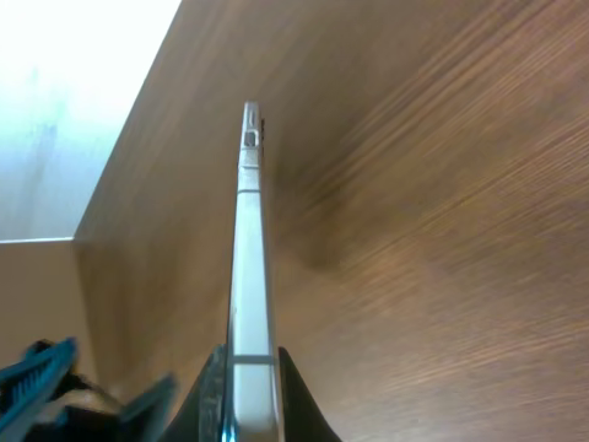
Depth of point (x=31, y=258) minus depth of point (x=450, y=127)?
1. 0.627 m
2. 0.324 m

1. 0.627 m

What's the depth to point (x=97, y=157)?
1. 1.195 m
2. 0.798 m
3. 0.533 m

2. 0.798 m

does the camera sit more than 0.1 m from point (x=536, y=422)
1. No
2. Yes

2. Yes

Looking at this photo, what's the depth of point (x=19, y=325)?
1. 0.835 m
2. 0.416 m

1. 0.835 m

